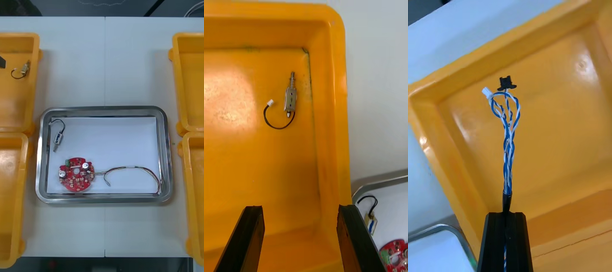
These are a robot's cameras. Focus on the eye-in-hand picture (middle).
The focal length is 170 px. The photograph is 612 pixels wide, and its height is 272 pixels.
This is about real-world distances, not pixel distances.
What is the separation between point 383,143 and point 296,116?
15.8cm

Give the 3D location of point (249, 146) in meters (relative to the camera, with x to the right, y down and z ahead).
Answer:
(-0.072, 0.020, 0.229)

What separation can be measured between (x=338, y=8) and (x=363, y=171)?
252 mm

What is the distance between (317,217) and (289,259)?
0.073 metres

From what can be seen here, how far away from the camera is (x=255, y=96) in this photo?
0.224 metres

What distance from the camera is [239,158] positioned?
228 millimetres

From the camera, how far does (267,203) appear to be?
24.5 centimetres

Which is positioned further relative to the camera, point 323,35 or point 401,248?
point 401,248

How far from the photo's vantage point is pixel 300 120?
0.793 feet

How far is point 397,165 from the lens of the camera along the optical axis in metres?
0.292

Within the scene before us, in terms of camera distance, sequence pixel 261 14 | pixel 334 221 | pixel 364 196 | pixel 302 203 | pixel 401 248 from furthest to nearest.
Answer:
pixel 401 248 > pixel 364 196 > pixel 302 203 > pixel 334 221 > pixel 261 14

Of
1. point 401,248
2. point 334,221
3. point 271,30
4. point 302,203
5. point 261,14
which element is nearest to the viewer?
point 261,14

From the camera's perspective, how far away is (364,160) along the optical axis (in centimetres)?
27.6

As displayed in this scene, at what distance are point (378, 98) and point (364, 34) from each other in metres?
0.099

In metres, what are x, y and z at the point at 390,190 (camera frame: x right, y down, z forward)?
(0.156, 0.104, 0.293)

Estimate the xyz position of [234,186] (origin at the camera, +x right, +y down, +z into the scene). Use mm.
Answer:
(-93, 76, 231)

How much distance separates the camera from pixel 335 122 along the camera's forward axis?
0.183 m

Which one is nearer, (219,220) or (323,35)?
(323,35)

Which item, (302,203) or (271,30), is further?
(302,203)

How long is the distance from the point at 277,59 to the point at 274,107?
65mm

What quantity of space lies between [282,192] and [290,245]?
7.3 centimetres

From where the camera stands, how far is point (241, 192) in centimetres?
23.4

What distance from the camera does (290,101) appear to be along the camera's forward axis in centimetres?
22.0
